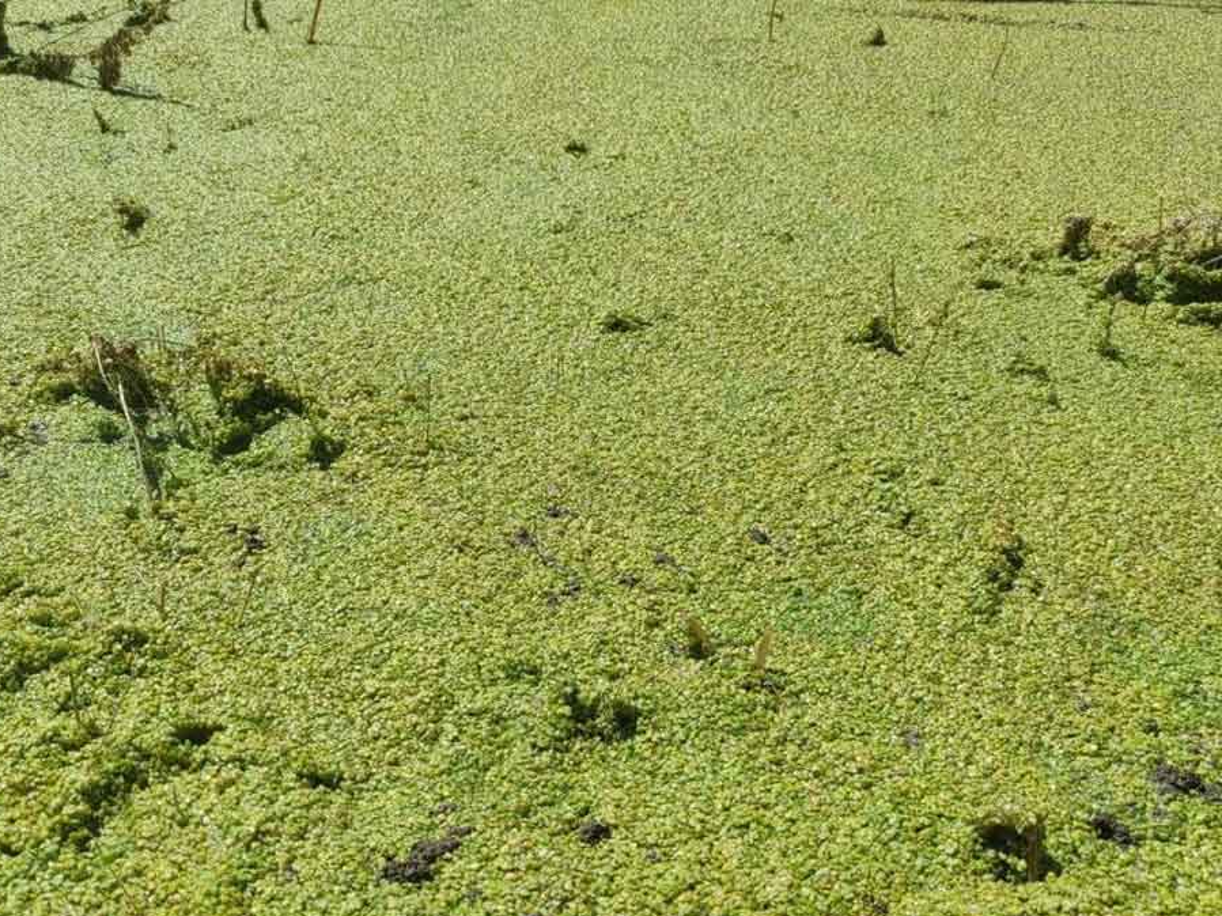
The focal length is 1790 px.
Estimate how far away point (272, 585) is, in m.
3.131
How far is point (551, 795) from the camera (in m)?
2.785
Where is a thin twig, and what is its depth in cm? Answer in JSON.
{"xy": [128, 421], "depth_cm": 344.1}
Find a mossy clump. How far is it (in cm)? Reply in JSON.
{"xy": [109, 378], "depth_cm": 356.2}
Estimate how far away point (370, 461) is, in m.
3.428
